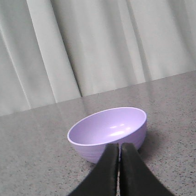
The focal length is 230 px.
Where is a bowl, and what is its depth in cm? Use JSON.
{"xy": [108, 132], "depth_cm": 42.9}
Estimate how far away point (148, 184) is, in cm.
8.0
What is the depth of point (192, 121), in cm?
44.6
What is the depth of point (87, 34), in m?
0.775
